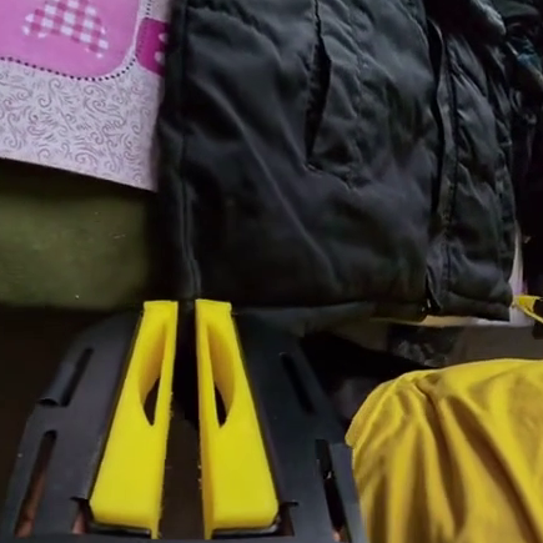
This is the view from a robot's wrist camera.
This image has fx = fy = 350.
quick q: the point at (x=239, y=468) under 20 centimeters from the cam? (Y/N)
Y.
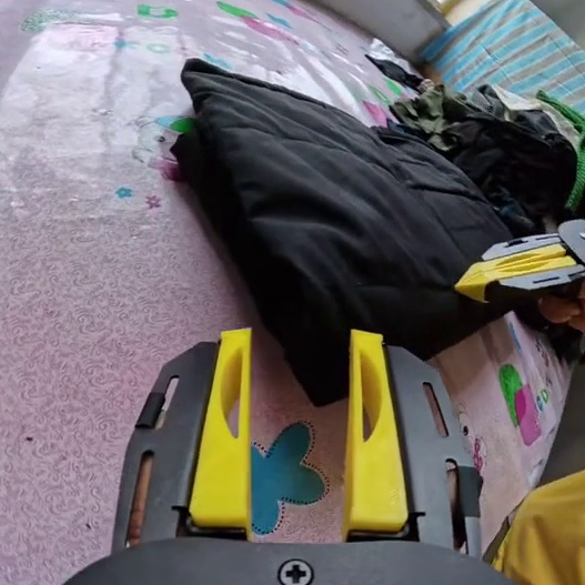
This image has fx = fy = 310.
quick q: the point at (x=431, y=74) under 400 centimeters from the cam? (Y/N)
Y.
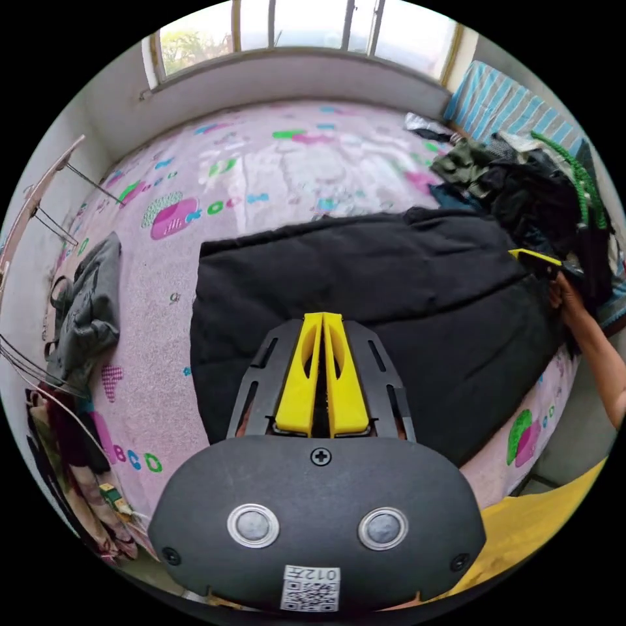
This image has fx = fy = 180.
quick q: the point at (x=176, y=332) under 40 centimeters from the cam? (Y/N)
Y.
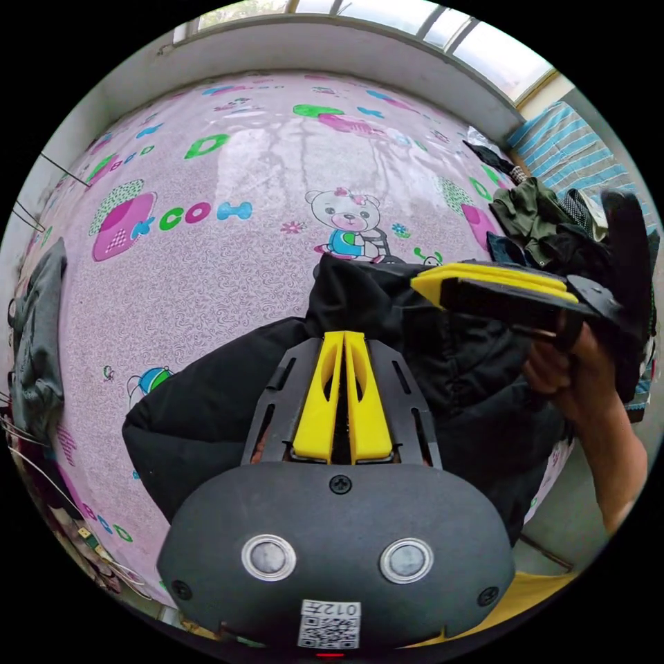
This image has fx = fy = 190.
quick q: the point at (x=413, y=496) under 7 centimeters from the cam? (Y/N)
Y.
